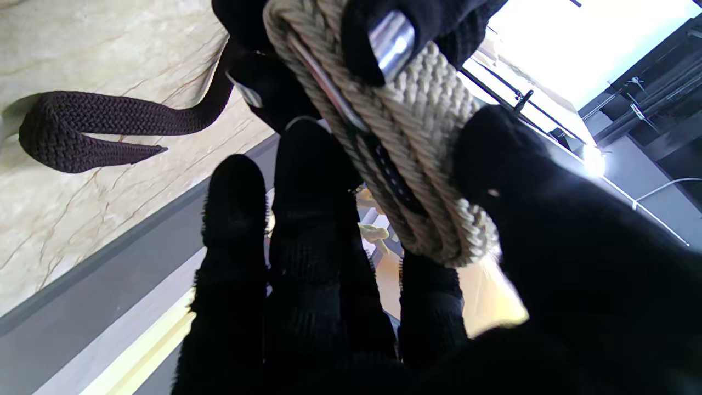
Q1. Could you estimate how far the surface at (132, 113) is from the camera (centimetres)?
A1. The surface at (132, 113) is at a depth of 25.2 cm.

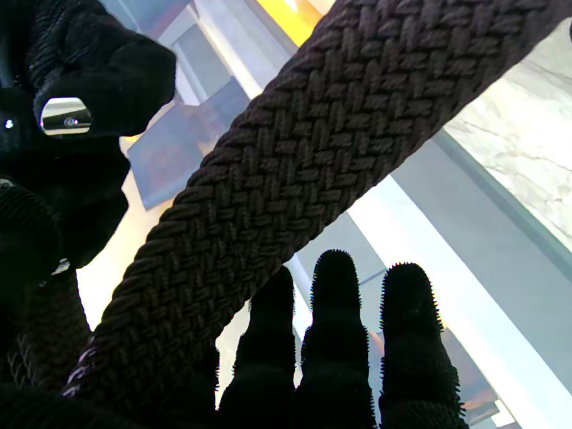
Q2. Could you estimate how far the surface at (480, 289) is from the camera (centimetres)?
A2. The surface at (480, 289) is at a depth of 37.9 cm.

